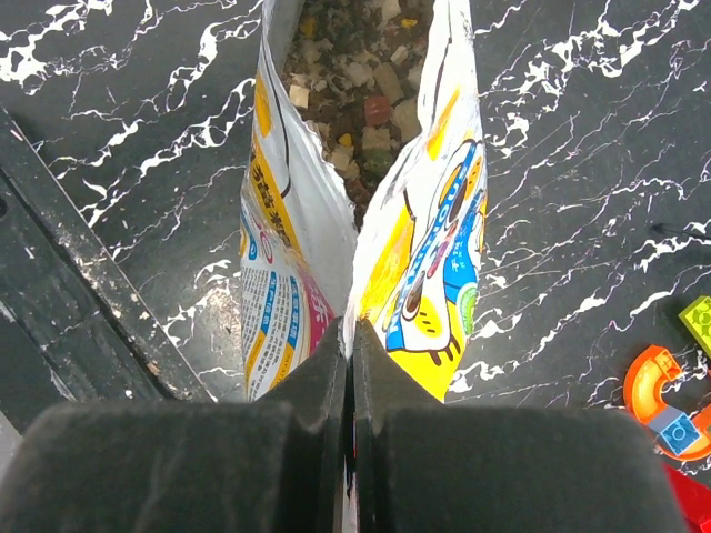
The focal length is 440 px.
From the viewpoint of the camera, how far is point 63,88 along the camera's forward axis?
1.214 ft

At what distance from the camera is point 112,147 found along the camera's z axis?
377 millimetres

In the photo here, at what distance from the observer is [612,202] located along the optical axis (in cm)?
43.3

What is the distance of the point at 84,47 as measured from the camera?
1.212 ft

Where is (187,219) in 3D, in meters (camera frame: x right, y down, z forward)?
(-0.151, -0.046, 0.388)

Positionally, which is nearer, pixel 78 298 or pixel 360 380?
pixel 360 380

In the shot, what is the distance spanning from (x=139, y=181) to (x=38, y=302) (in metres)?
0.14

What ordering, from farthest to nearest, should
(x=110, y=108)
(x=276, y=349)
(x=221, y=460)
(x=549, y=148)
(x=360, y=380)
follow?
(x=549, y=148) > (x=110, y=108) > (x=276, y=349) > (x=360, y=380) > (x=221, y=460)

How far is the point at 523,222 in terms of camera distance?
16.68 inches

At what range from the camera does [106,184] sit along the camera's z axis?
37.9 cm

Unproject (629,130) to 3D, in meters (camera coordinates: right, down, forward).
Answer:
(0.273, -0.140, 0.430)

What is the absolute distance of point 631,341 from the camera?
17.53 inches

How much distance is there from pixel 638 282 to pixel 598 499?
49.4 centimetres

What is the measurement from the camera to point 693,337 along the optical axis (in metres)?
0.45

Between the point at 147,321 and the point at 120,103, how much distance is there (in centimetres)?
19.3

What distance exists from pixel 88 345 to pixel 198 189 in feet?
0.57

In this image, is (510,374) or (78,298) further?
(510,374)

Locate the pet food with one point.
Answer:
(360, 99)
